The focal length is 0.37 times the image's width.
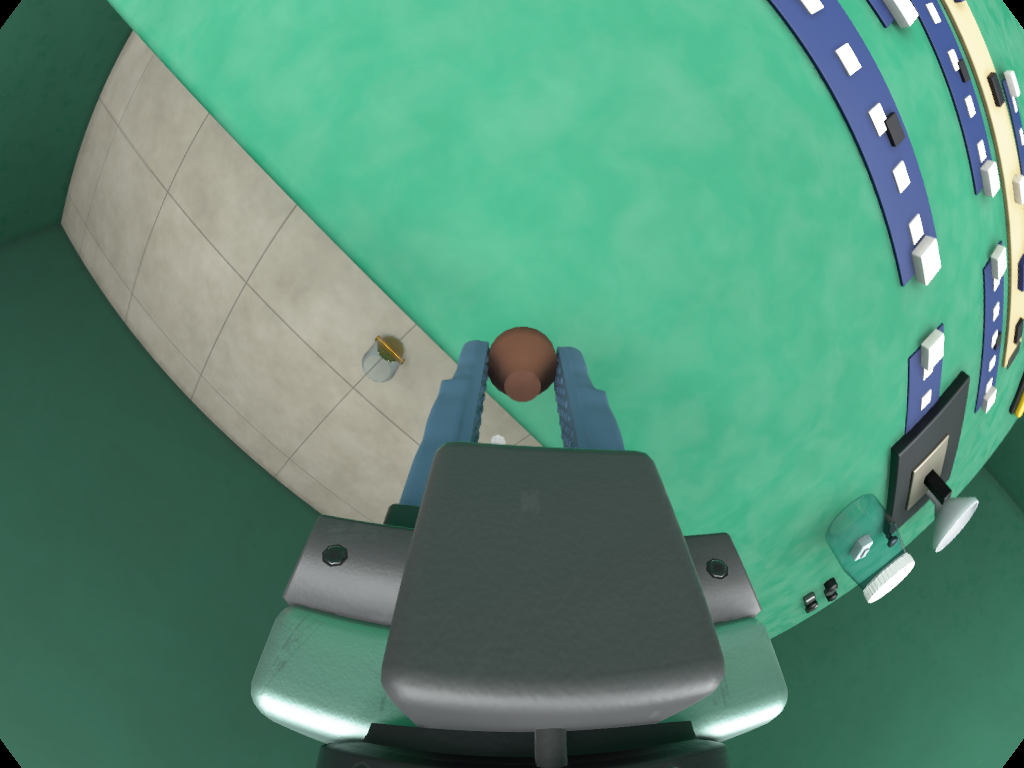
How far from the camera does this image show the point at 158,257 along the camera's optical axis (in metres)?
0.88

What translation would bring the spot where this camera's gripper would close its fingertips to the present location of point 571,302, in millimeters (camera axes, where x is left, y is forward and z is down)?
(-34, 66, -41)

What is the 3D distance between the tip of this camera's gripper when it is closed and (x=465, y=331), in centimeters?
8.8

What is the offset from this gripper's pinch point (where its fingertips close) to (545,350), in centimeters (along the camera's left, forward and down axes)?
(-0.9, -1.7, -0.3)

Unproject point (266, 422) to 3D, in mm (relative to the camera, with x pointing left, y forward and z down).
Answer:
(930, 1209, 146)

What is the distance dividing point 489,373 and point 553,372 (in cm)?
2.7

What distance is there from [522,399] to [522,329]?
0.100ft

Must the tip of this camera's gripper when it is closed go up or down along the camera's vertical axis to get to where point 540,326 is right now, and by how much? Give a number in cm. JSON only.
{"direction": "up", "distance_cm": 2.7}

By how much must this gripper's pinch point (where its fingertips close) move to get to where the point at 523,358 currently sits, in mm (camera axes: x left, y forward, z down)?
(0, -23, 1)

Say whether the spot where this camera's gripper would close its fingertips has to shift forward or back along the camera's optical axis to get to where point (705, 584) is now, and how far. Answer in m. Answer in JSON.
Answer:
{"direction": "back", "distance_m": 0.116}

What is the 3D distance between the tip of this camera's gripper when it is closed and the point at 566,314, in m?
0.08

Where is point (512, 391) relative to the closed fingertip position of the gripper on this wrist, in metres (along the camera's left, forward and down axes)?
(0.004, -0.023, 0.013)

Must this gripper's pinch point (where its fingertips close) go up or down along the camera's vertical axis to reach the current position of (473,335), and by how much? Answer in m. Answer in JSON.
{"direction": "up", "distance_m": 0.022}

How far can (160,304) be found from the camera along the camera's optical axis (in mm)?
963

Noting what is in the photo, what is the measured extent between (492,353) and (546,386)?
1.04 inches

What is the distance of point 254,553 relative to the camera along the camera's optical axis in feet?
3.52

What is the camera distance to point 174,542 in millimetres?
825

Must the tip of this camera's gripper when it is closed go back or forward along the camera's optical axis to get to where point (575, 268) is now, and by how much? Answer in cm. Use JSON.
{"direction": "forward", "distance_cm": 5.5}

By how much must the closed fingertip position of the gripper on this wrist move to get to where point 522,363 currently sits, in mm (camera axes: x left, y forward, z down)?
(0, -25, 3)

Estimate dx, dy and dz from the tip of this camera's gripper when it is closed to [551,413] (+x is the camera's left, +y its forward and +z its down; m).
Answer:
(-0.025, 0.107, 0.032)
